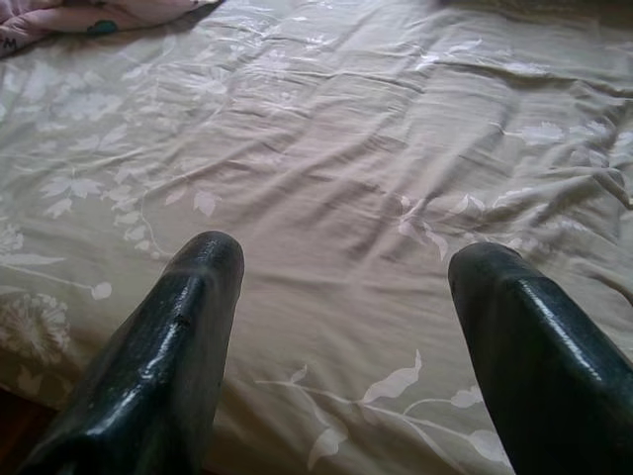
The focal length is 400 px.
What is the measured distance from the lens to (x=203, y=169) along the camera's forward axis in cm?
50.3

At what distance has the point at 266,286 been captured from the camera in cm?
40.4

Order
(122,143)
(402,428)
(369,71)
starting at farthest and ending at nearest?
(369,71)
(122,143)
(402,428)

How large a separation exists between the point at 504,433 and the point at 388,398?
0.29 m

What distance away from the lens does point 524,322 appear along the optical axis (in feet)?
0.22

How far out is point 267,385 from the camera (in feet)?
1.15

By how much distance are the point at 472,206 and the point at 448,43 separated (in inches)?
14.82

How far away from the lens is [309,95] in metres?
0.60

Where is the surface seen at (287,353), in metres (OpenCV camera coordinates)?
(-0.025, 0.108, 0.364)

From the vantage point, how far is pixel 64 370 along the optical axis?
1.307ft

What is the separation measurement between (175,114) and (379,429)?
1.618 feet

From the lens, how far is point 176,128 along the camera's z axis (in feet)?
1.82

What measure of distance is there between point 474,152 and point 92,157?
1.659ft

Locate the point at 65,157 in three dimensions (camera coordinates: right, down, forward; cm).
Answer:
(-32.9, -10.6, 51.9)

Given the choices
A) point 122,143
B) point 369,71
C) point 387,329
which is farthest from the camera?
point 369,71

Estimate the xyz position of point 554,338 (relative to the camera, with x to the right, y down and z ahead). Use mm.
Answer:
(38, 16, 62)

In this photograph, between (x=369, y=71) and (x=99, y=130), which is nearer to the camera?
(x=99, y=130)

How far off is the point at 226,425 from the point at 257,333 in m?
0.09

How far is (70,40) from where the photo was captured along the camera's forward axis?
0.68m

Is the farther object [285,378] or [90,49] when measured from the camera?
[90,49]

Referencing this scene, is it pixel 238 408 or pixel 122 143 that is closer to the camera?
pixel 238 408

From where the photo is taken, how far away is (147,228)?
45.1 centimetres

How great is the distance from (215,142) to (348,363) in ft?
1.13
